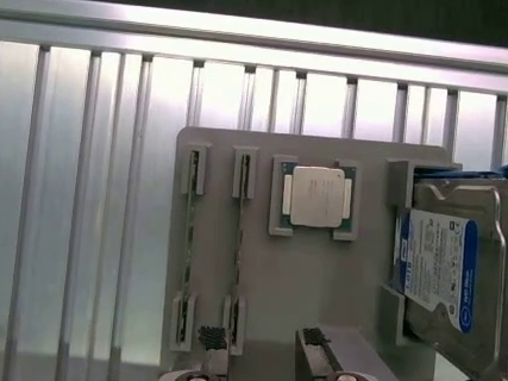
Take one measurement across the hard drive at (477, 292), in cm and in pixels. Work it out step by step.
Actual size ≈ 10.1 cm
Edges: (472, 379), (484, 177)
Apparent size = √((484 − 472)² + (379 − 177)²) = 202 px
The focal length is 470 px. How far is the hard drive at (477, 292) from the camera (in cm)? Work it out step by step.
Distance = focal length × actual size / apparent size = 470 × 10.1 / 202 = 23.5 cm
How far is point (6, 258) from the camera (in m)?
0.353
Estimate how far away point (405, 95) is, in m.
0.367
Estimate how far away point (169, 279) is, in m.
0.350
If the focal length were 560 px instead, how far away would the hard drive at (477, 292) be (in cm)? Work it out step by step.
Distance = focal length × actual size / apparent size = 560 × 10.1 / 202 = 28.0 cm
